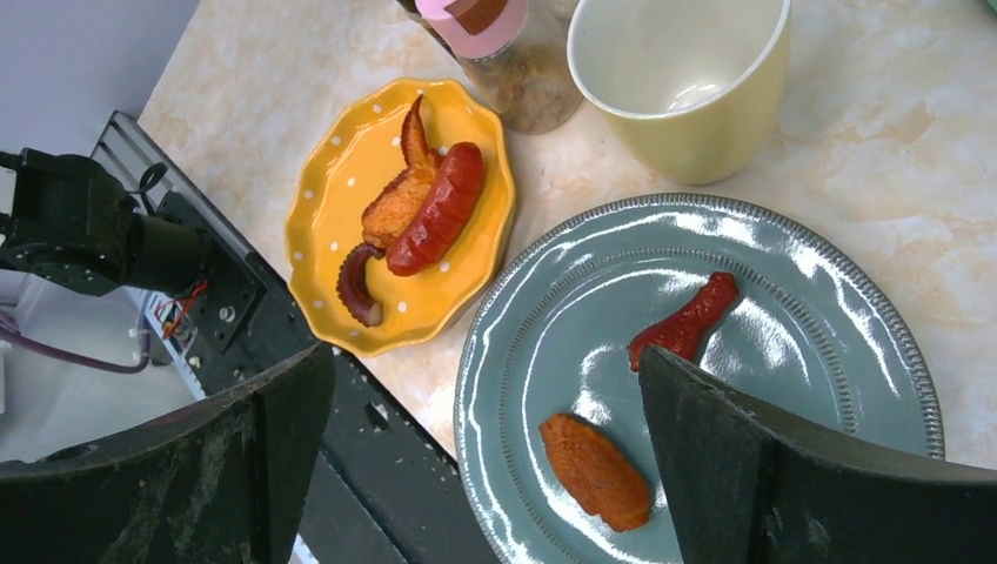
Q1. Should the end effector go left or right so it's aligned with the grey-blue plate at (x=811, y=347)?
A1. Right

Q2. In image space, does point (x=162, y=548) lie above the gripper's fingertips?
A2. No

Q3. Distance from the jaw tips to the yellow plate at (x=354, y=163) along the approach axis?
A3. 9.6 inches

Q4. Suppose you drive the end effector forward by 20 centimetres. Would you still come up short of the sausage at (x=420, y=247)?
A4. No

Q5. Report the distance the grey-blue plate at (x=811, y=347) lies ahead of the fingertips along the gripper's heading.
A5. 1.7 inches

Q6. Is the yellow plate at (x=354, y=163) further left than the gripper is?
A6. Yes

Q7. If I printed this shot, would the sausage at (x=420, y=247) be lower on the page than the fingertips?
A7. No

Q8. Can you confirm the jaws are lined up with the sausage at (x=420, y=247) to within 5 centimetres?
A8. No

